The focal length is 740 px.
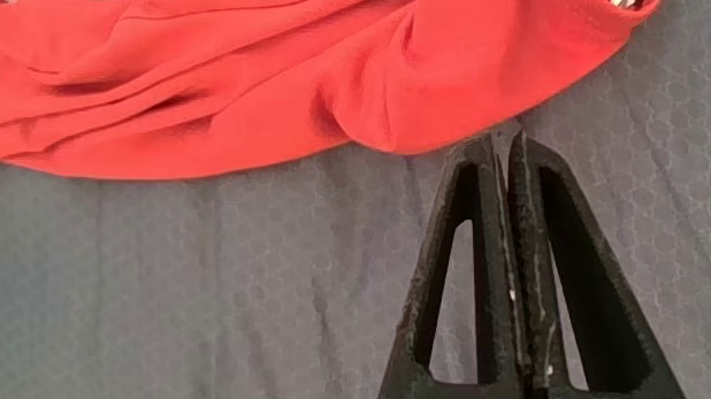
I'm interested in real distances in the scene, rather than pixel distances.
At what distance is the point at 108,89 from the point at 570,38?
0.184 metres

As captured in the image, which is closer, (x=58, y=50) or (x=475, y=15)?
(x=475, y=15)

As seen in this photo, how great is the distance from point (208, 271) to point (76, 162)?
73mm

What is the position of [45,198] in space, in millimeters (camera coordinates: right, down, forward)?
(-136, -1, 343)

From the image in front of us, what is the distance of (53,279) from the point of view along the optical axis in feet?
1.116

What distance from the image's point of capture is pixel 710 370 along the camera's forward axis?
22.2cm

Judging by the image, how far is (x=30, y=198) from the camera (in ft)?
1.136

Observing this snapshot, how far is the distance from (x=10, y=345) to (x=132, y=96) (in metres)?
0.138

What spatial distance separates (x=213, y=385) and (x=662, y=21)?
21.4 centimetres

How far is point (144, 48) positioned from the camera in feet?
0.933

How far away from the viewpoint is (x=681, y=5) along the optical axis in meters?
0.232

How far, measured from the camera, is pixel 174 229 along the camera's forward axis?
31.0cm

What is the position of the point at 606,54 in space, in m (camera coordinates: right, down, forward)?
(0.080, -0.047, 0.229)

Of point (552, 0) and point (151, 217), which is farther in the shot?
point (151, 217)

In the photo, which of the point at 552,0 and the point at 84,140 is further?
the point at 84,140

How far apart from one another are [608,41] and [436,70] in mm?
54

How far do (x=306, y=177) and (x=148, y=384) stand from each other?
0.111 meters

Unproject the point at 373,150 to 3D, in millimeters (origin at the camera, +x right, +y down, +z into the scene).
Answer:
(7, -18, 273)

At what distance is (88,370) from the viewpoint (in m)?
0.331

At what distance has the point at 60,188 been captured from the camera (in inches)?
13.34

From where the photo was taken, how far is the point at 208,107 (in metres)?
0.284
